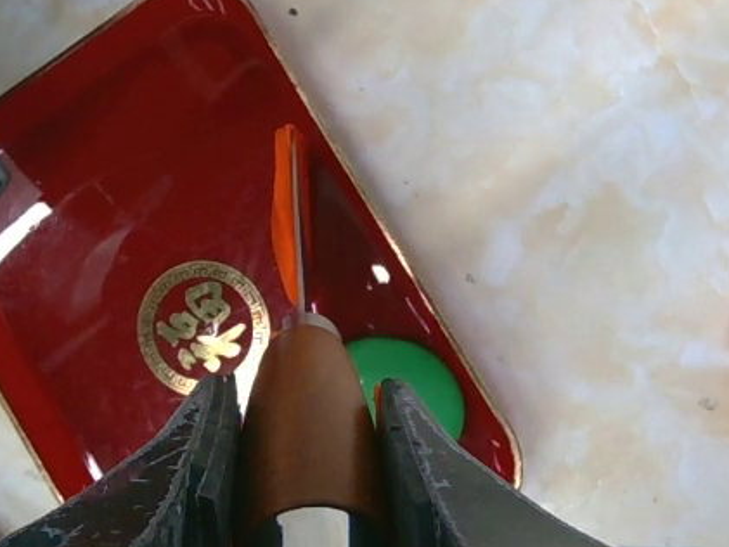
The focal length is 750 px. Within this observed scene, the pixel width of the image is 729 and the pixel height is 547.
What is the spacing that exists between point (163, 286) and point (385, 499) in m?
0.214

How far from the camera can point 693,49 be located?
0.286m

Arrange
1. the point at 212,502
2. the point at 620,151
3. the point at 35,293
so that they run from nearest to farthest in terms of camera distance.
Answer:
the point at 212,502, the point at 620,151, the point at 35,293

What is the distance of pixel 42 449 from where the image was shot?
305 millimetres

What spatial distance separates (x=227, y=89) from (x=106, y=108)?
0.052 metres

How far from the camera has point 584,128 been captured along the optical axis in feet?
0.950

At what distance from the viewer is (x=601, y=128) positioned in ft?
0.948

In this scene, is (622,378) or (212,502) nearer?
(212,502)

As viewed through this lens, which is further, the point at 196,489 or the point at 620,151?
the point at 620,151

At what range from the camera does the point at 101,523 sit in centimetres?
7.7

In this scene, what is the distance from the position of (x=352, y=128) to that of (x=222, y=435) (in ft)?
0.672

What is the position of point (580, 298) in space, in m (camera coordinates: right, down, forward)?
(0.082, 0.010, 0.290)

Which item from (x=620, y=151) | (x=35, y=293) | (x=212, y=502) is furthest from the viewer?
(x=35, y=293)

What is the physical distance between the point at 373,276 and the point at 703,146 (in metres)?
0.133

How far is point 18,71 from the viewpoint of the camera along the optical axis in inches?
12.17

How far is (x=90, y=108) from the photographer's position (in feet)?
1.000

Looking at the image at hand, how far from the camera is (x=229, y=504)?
10.0 centimetres

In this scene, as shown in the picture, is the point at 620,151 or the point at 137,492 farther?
the point at 620,151

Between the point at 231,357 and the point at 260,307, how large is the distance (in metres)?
0.024

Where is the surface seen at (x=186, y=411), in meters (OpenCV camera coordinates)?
(-0.030, 0.023, 0.123)

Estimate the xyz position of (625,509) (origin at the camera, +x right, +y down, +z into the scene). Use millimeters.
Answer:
(100, 91, 290)

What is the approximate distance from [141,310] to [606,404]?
0.189 m

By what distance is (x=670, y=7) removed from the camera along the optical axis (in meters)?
0.286
